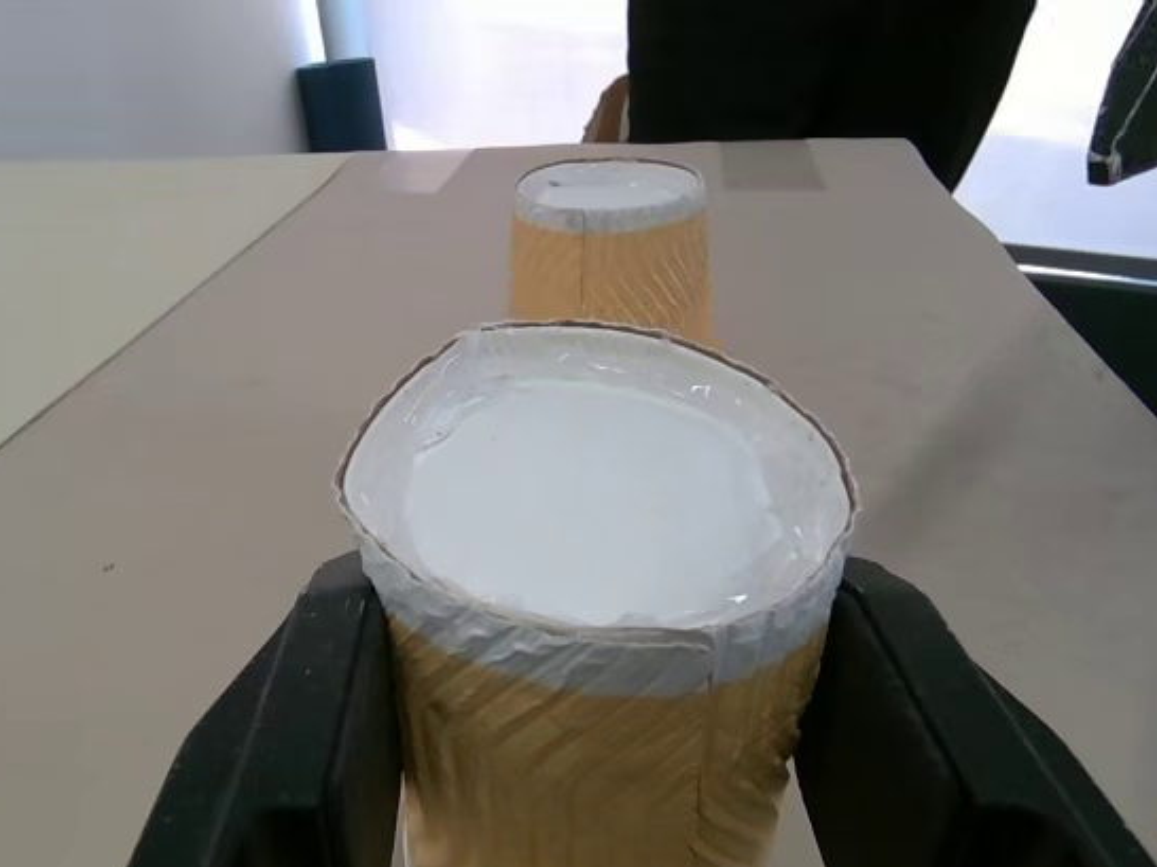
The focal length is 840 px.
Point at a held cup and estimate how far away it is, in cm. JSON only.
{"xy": [596, 639], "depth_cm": 6.3}
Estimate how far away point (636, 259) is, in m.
0.212
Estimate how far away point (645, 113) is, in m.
0.852
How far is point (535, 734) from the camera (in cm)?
6.9
